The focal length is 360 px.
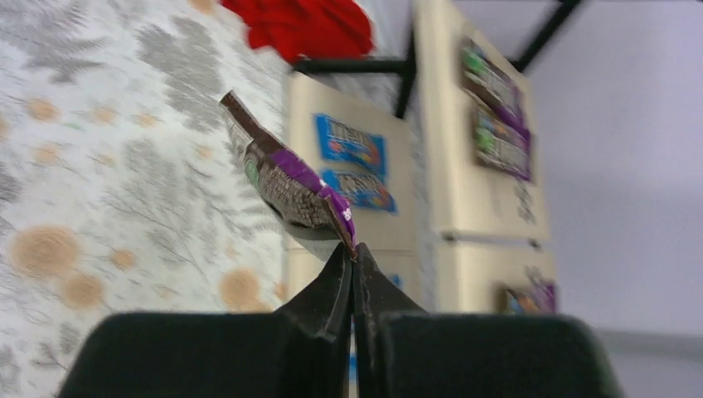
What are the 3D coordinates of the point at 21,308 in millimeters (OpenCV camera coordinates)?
(-250, 79, 266)

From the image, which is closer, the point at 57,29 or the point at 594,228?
the point at 57,29

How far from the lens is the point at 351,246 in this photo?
0.13 m

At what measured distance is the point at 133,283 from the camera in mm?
320

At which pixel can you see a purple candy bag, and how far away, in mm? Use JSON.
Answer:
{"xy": [289, 178], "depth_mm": 135}

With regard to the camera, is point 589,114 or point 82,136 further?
point 589,114

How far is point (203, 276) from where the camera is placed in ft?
1.20

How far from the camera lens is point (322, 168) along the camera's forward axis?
1.525 feet

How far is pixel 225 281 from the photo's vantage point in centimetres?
38.1

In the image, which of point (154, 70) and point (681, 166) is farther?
point (681, 166)

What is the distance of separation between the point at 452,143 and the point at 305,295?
0.24m

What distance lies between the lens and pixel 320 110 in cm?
48.3

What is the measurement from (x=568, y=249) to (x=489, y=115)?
1.485 feet

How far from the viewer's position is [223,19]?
428 mm

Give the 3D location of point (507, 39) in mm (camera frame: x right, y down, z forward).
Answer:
(251, -269, 584)

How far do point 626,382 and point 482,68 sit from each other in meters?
0.61

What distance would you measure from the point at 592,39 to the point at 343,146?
15.88 inches

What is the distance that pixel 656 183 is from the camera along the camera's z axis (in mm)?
548
